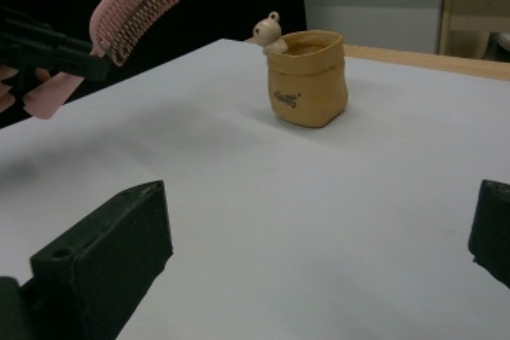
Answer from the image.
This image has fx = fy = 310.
Estimate the camera's range to the pink hairbrush seen at 122,17.
28.2 cm
Quick check: the tan cup seen at 307,78 wider than 20 cm?
No
Find the distance between the brush handle seen at 47,97 and the camera.
31.2 cm
Please report the distance between the lens and the tan cup seen at 307,78.
28.2 cm
